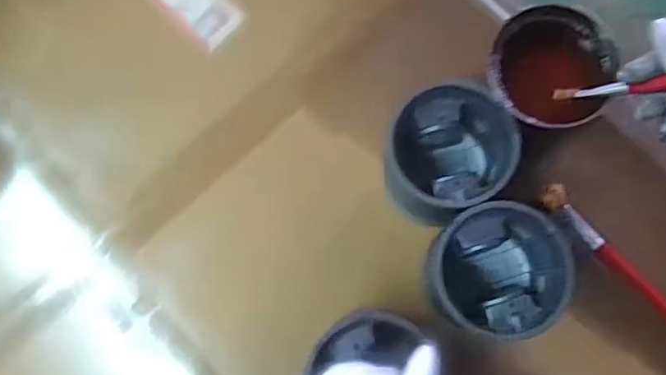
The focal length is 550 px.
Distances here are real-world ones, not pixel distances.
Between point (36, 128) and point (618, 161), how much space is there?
556 millimetres

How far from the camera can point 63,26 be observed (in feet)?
1.82

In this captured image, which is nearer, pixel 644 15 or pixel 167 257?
pixel 167 257

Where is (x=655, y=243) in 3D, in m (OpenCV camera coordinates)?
(0.298, 0.051, 0.498)

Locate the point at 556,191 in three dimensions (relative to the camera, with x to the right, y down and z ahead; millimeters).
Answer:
(188, 3, 458)

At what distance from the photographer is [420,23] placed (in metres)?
0.51

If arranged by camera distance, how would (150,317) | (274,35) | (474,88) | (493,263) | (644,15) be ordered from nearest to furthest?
(474,88) → (493,263) → (150,317) → (274,35) → (644,15)

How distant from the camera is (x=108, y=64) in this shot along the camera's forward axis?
1.830 feet

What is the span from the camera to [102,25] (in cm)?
55.8

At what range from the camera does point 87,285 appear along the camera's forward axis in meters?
0.49

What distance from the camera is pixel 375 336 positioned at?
0.38 meters

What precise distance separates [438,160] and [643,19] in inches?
84.82

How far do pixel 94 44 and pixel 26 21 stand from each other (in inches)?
2.65

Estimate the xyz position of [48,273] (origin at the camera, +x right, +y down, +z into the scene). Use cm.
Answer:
(-25.2, 7.6, 49.5)

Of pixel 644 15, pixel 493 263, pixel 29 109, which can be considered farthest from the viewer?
pixel 644 15

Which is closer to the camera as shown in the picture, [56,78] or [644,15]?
[56,78]

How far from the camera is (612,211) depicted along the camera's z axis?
0.52m

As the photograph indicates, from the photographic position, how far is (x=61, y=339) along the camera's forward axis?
1.589 ft

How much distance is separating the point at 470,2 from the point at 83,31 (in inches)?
14.91

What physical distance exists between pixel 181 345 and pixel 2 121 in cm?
28.1

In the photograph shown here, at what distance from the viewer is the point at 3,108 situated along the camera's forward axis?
54.1 cm

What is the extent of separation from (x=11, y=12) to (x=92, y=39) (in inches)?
3.13

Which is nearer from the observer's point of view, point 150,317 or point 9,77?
point 150,317
